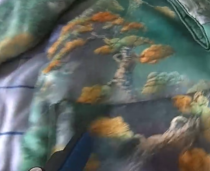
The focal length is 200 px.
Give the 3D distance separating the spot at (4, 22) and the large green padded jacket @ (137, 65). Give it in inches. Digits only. 8.8
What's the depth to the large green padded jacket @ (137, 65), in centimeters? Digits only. 15.9
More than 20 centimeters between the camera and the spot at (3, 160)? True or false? False
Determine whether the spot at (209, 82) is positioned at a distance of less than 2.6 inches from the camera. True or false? False
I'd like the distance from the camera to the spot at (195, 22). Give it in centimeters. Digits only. 15.5
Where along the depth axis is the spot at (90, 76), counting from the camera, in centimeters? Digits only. 16.3
